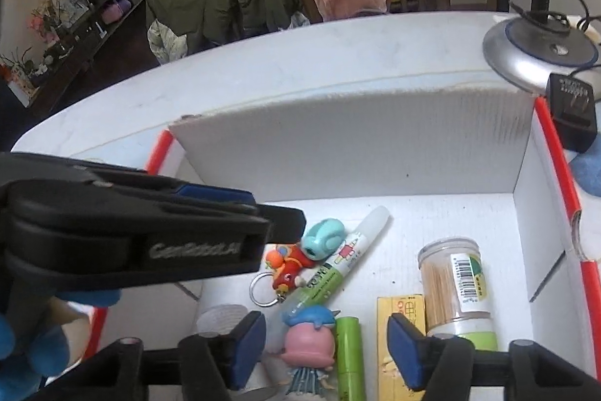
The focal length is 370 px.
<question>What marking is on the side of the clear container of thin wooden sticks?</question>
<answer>It has a label with a black-and-white barcode.</answer>
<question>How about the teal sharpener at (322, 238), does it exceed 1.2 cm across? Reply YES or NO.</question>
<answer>YES</answer>
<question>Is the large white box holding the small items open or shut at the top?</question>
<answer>Open at the top</answer>
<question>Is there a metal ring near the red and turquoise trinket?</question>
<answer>Yes, a metal ring lies beside it.</answer>
